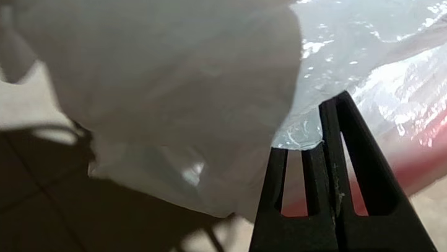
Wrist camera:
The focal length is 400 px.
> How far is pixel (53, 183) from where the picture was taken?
379 mm
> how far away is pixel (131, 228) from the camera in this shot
395 mm
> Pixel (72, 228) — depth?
387 mm
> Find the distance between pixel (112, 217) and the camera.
391 mm
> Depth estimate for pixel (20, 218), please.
380 mm
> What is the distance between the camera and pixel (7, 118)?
366 mm
